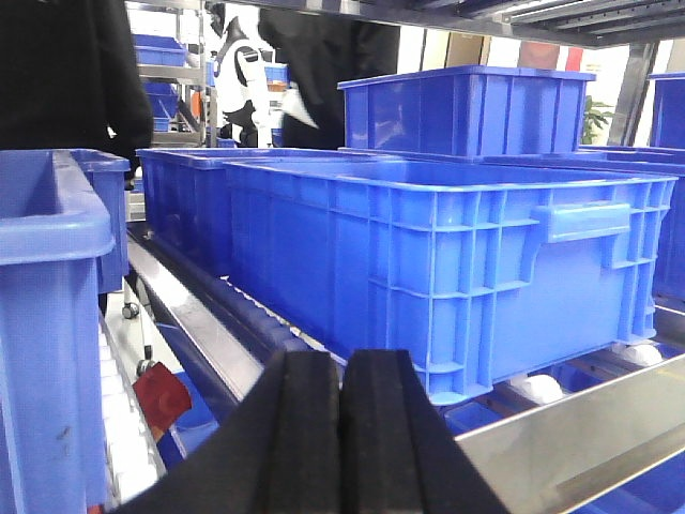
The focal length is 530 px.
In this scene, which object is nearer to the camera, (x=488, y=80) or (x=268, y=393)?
(x=268, y=393)

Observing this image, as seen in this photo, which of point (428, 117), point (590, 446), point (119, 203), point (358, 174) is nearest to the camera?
point (590, 446)

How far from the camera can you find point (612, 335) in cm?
49.6

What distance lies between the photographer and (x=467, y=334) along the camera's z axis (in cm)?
38.9

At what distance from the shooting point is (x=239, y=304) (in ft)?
2.073

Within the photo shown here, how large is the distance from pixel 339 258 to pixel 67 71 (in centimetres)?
75.0

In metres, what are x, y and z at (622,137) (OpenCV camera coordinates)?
(0.729, -0.240, 1.327)

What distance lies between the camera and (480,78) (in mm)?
907

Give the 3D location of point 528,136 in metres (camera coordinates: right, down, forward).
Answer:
(0.368, -0.181, 0.985)

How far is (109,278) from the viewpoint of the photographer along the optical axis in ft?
2.249

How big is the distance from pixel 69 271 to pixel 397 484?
19.6 cm

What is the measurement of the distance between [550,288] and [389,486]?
1.312ft

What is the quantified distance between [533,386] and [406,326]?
12.9cm

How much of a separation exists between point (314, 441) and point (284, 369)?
0.022 m

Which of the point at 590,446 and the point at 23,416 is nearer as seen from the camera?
the point at 23,416

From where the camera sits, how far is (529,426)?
0.357 metres

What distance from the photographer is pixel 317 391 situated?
96mm

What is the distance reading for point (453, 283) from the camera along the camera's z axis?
0.383 meters

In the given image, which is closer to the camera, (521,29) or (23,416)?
(23,416)

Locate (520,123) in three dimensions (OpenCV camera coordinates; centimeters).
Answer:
(34.8, -20.1, 96.9)

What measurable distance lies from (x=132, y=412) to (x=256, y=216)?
278 millimetres

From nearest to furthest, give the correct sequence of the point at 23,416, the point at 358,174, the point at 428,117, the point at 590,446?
the point at 23,416
the point at 590,446
the point at 358,174
the point at 428,117

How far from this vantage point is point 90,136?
988 mm
